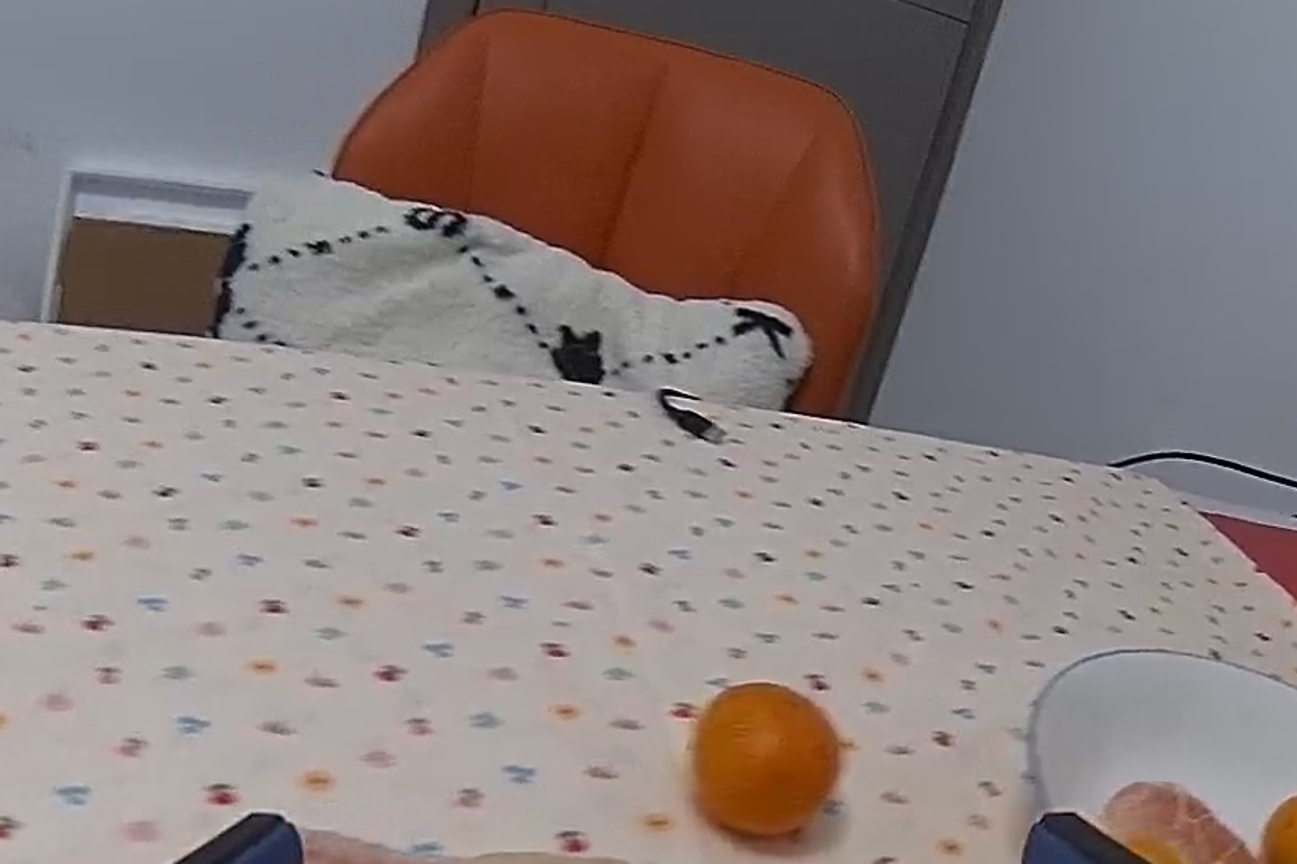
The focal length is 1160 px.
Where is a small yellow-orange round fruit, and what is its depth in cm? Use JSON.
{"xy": [760, 758], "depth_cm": 29.1}
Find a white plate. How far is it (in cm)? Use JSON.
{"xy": [1237, 737], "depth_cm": 37.2}
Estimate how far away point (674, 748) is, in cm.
33.2
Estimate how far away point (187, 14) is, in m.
1.425
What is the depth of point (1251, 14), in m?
1.177
